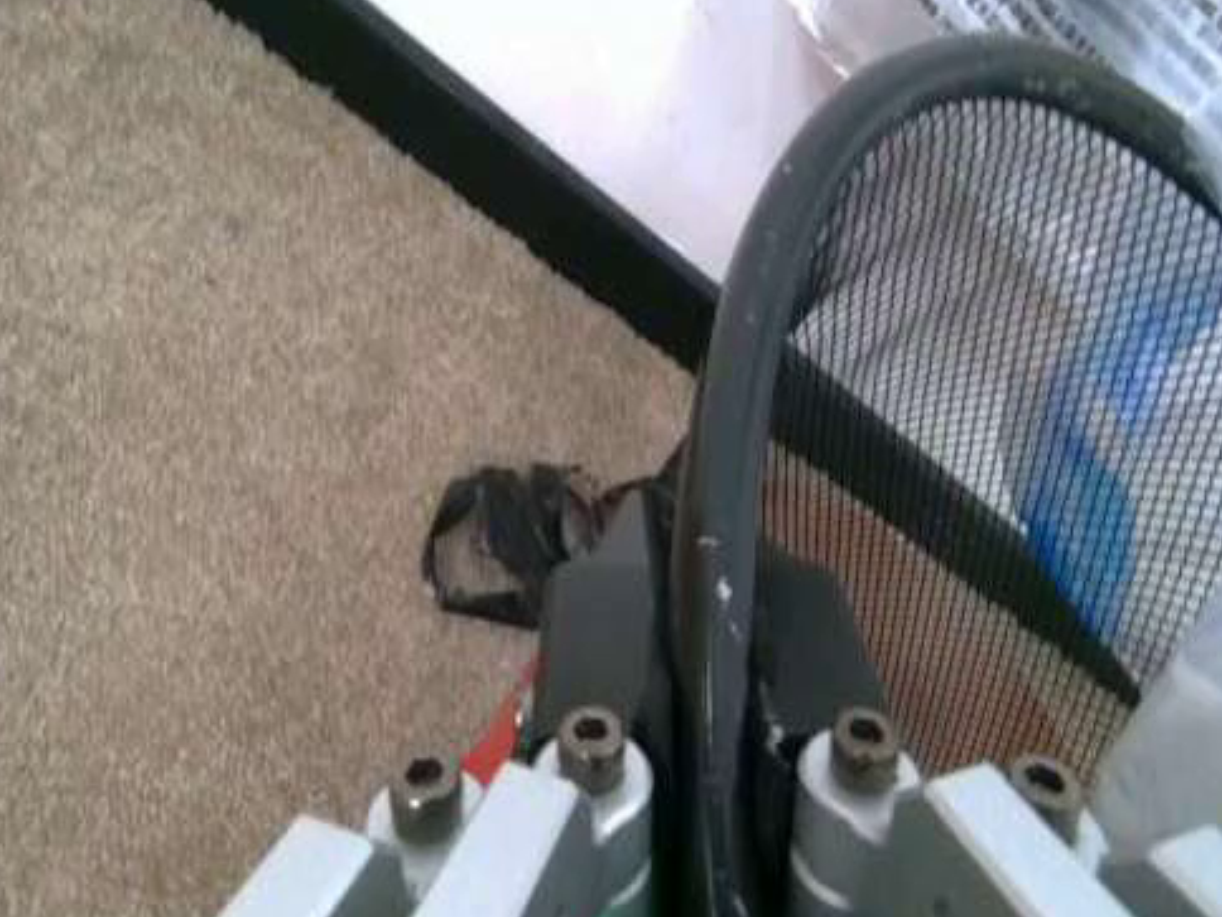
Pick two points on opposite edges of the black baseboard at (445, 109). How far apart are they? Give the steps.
Real span ≈ 4.3 cm
Edges: (410, 154), (464, 85)
Span in pixels = √((464 − 410)² + (154 − 85)²) = 88 px
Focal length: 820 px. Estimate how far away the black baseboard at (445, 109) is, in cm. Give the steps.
Depth = focal length × real span / span in pixels = 820 × 4.3 / 88 = 40.1 cm
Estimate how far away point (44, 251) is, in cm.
34.1
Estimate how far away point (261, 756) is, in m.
0.325
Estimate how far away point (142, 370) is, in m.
0.346
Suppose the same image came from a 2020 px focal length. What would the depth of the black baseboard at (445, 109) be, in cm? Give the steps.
Depth = focal length × real span / span in pixels = 2020 × 4.3 / 88 = 98.7 cm
